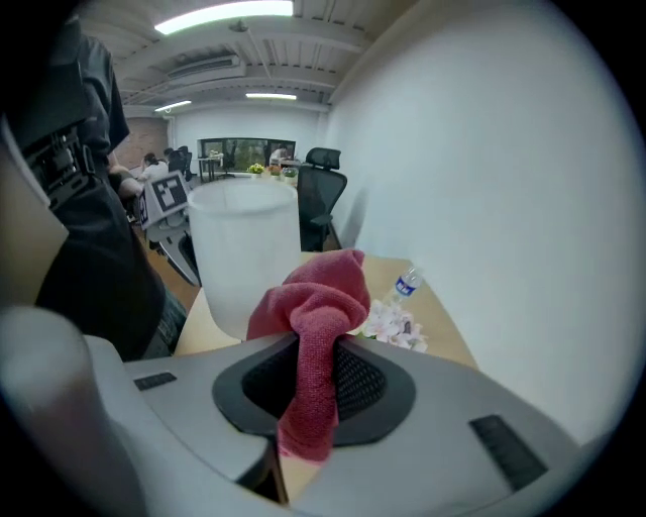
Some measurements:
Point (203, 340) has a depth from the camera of 32.8 centimeters.
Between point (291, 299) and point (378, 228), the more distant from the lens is point (378, 228).
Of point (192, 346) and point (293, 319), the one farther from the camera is point (192, 346).
